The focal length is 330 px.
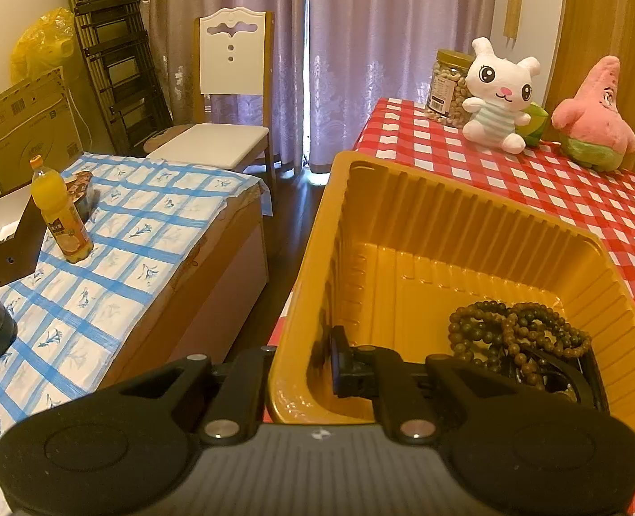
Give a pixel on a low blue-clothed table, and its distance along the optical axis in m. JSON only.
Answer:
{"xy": [83, 282], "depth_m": 0.610}

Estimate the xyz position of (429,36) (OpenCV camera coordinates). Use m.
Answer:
(0.486, -0.955, 1.161)

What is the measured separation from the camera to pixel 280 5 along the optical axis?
3.892ft

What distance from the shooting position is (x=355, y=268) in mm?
246

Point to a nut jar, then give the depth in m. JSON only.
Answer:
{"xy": [448, 87], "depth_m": 0.501}

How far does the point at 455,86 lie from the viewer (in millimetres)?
490

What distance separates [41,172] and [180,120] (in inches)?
58.36

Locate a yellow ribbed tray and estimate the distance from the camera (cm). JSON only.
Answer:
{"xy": [464, 197], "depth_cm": 24.1}

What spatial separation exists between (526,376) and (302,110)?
63.48 inches

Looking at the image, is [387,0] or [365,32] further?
[365,32]

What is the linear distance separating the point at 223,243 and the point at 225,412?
80.8 centimetres

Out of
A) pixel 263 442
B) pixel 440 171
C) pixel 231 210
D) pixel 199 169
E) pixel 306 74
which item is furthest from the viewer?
pixel 306 74

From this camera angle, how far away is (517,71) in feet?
1.334

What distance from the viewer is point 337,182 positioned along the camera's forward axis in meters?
0.204

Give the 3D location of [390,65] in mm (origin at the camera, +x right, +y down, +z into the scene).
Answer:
(329, -863, 1303)

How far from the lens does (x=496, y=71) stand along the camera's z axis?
414mm

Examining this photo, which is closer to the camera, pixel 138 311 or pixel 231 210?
pixel 138 311

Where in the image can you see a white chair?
[231,98]

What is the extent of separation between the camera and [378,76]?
1.343 meters

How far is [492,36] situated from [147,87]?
73.52 inches

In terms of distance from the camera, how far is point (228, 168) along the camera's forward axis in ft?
3.541
